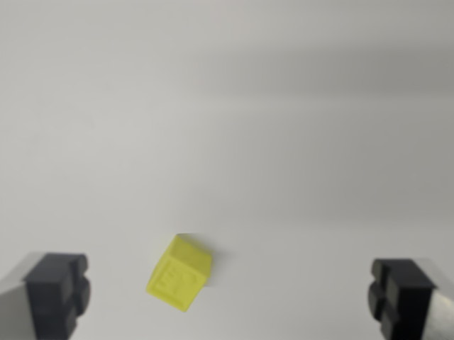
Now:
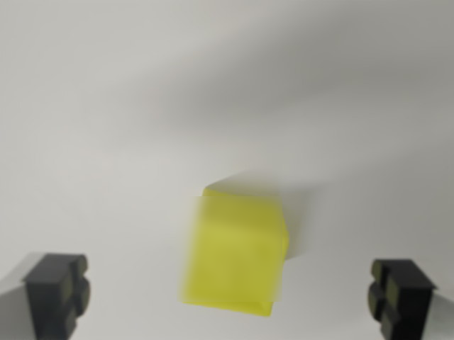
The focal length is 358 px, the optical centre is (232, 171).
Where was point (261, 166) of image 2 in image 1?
[210, 233]
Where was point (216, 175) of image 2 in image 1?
[185, 229]
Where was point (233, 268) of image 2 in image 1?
[177, 281]
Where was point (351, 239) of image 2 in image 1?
[242, 286]
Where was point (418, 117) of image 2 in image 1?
[294, 237]
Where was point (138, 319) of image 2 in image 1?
[112, 291]
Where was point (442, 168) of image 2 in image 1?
[298, 266]
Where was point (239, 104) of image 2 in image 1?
[210, 199]
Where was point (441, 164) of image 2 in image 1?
[298, 264]
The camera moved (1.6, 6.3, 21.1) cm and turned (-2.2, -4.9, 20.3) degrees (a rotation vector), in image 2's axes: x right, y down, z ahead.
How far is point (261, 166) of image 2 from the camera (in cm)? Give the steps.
Same point in image 1: (210, 233)
Lens distortion: small
With the camera's turn undone = (210, 233) rotated by (2.2, 4.9, -20.3) degrees = (260, 218)
Disparity in y = 218 - 166 = 52 px
Pixels from centre = 218 - 171 = 47 px
Depth = (focal length * move down - pixels from centre * move ahead) / disparity = (358 * 6.3 - 47 * 21.1) / 52 = (2255.4 - 991.7) / 52 = 1263.7 / 52 = 24.3 cm
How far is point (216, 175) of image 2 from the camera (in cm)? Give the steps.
Same point in image 1: (185, 229)
Lens distortion: small
With the camera's turn undone = (185, 229) rotated by (2.2, 4.9, -20.3) degrees = (236, 222)
Disparity in y = 222 - 175 = 47 px
Pixels from centre = 222 - 171 = 51 px
Depth = (focal length * move down - pixels from centre * move ahead) / disparity = (358 * 6.3 - 51 * 21.1) / 47 = (2255.4 - 1076.1) / 47 = 1179.3 / 47 = 25.1 cm
